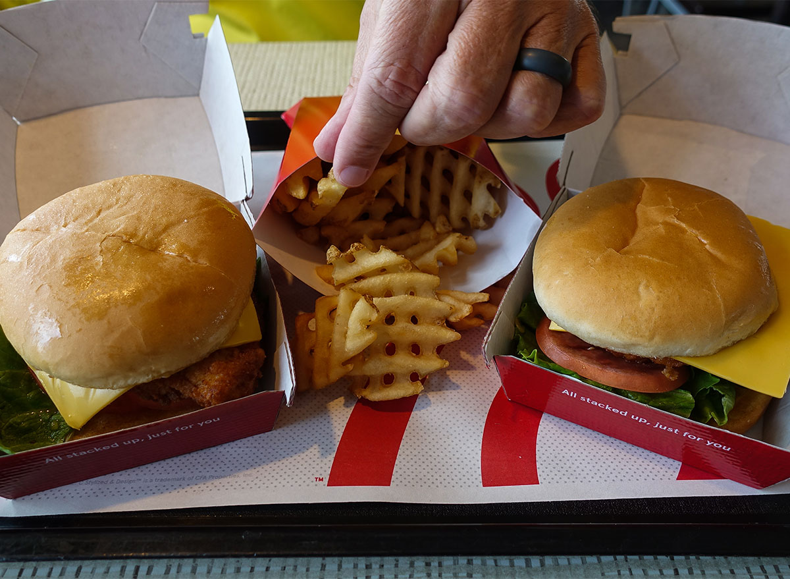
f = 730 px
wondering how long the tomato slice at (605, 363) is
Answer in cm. 6.0 cm
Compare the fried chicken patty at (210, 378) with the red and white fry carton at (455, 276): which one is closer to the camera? the fried chicken patty
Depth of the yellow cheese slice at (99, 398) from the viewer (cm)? 26.8 cm
